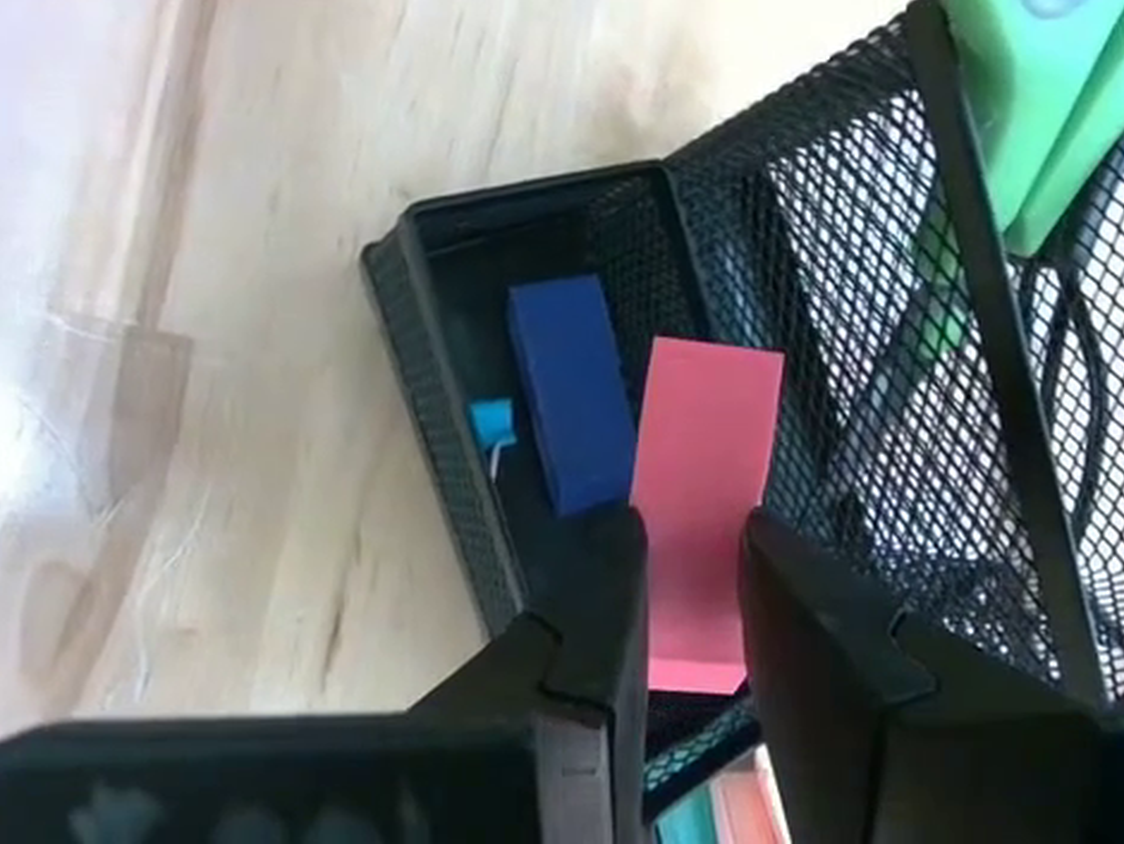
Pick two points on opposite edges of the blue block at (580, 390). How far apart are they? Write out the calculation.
True span ≈ 2.2 cm
Endpoints: (528, 403), (626, 380)
Span in pixels = sqrt((626 - 528)^2 + (403 - 380)^2) = 101 px
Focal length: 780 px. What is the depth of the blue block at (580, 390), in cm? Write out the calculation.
Distance = focal length * true span / span in pixels = 780 * 2.2 / 101 = 17.0 cm
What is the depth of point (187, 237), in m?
0.14
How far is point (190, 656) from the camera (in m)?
0.14
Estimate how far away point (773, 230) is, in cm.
13.7
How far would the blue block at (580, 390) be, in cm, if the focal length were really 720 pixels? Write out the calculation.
Distance = focal length * true span / span in pixels = 720 * 2.2 / 101 = 15.7 cm
